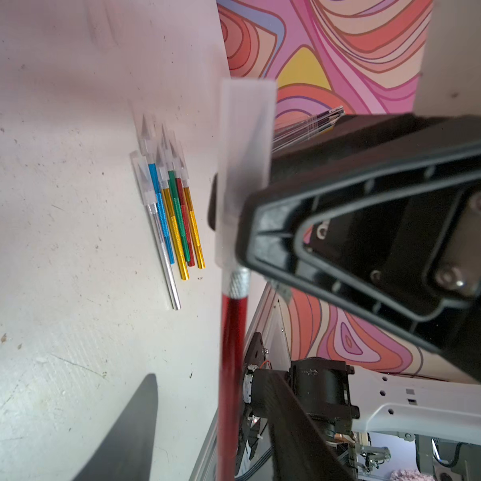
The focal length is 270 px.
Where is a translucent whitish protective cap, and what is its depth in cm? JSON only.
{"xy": [136, 159], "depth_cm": 24.1}
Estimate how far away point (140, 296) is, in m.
0.23
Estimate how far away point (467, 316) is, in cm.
8.4
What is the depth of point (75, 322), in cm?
17.2
